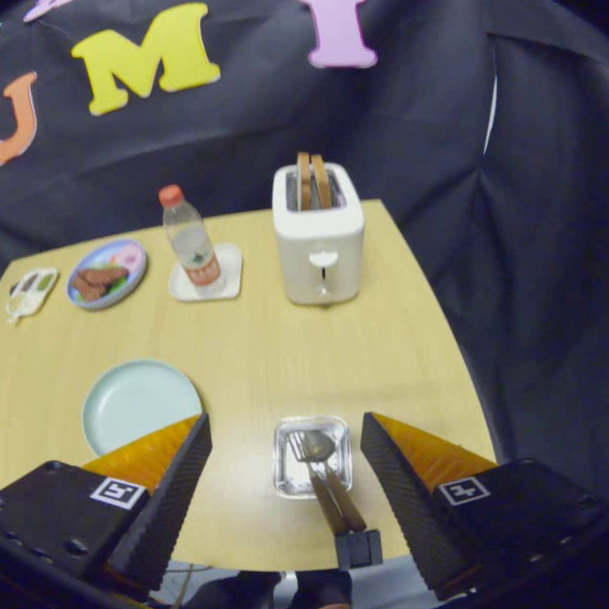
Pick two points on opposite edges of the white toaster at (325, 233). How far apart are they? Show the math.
True span ≈ 11.0 cm
Edges: (277, 236), (363, 231)
Apparent span = √((363 − 277)² + (236 − 231)²) = 86 px
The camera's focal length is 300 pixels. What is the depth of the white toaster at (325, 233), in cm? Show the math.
Depth = focal length × true span ÷ apparent span = 300 × 11.0 ÷ 86 = 38.4 cm
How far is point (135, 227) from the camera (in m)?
0.769
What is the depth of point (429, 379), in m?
0.378
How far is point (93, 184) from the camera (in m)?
0.639
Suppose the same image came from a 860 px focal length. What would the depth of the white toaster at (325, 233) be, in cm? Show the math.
Depth = focal length × true span ÷ apparent span = 860 × 11.0 ÷ 86 = 110.0 cm
